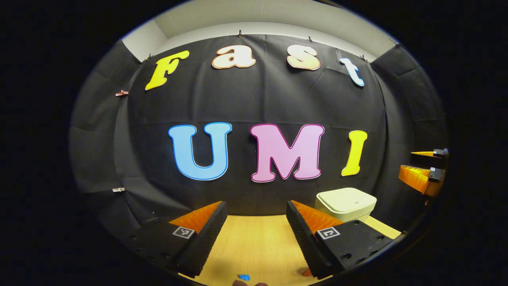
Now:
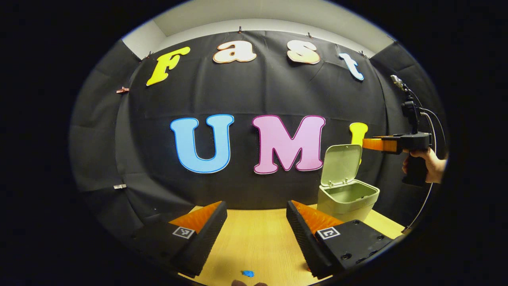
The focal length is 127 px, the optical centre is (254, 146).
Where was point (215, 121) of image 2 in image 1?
[213, 129]
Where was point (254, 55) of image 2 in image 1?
[253, 61]
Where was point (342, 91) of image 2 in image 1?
[342, 98]
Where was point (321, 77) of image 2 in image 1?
[321, 83]
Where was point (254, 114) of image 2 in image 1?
[253, 122]
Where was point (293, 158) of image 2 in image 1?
[291, 167]
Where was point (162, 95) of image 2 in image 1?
[160, 100]
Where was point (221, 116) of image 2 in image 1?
[219, 124]
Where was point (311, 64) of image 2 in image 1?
[311, 70]
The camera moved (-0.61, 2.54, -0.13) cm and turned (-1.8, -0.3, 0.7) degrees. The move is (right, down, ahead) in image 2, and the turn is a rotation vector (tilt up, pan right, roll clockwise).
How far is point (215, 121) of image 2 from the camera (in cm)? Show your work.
In image 1: (213, 129)
Lens distortion: small
Without the rotation = (213, 129) rotated by (1.8, 0.3, -0.7) degrees = (213, 125)
Disparity in y = 125 - 121 = 4 px, too small to triangulate
Depth by eye ≈ 53.9 cm
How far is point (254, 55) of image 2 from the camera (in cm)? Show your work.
In image 1: (253, 61)
Lens distortion: too large to triangulate
Depth by eye ≈ 52.7 cm
